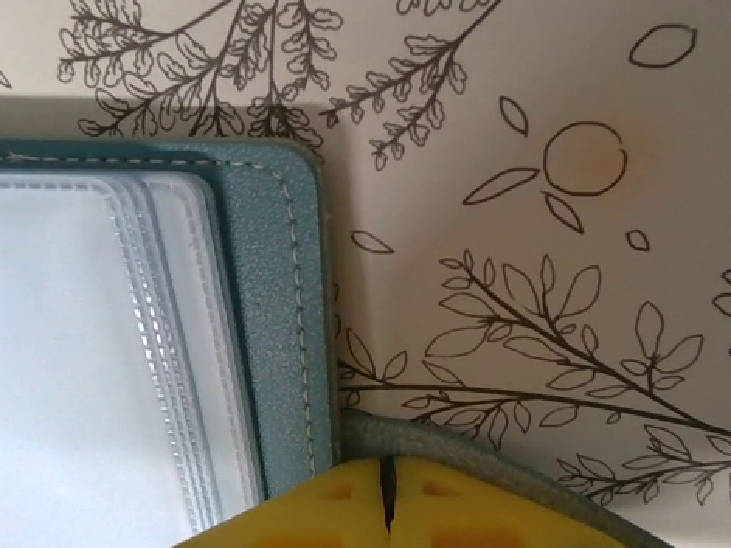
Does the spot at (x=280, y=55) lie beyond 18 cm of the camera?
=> no
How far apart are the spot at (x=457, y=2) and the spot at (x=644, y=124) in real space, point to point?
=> 2.4 cm
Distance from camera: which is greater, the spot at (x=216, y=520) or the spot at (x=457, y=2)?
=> the spot at (x=216, y=520)
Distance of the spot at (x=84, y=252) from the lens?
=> 7.9 cm
